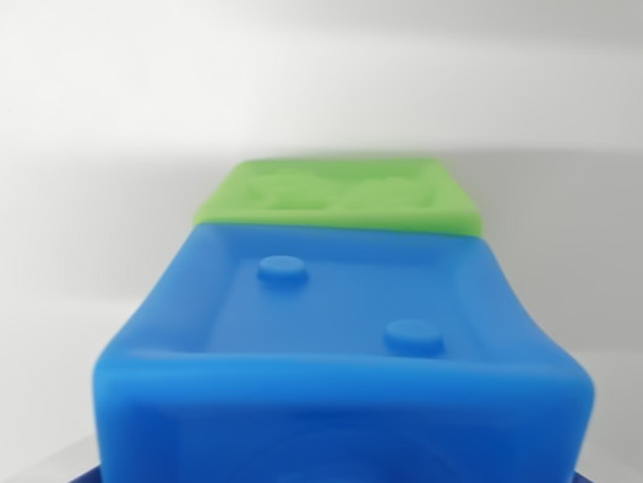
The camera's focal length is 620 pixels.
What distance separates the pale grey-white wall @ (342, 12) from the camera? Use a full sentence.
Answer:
The distance between the lens and the pale grey-white wall @ (342, 12) is 15.3 cm.
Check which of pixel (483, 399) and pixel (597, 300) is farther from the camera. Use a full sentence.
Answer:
As for pixel (483, 399) and pixel (597, 300), the farther away is pixel (597, 300).
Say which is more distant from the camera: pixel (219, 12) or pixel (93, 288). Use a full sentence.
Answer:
Of the pair pixel (219, 12) and pixel (93, 288), the one farther out is pixel (93, 288).
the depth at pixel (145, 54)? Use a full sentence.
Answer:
From where the picture was taken, pixel (145, 54) is about 15.8 cm away.
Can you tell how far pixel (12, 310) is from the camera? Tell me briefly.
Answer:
The z-distance from the camera to pixel (12, 310) is 18.1 cm.
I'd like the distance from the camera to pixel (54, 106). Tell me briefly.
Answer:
Looking through the camera, pixel (54, 106) is about 16.3 cm away.
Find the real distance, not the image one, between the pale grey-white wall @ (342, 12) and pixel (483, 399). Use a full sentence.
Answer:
In the real scene, the pale grey-white wall @ (342, 12) and pixel (483, 399) are separated by 11.2 cm, point to point.
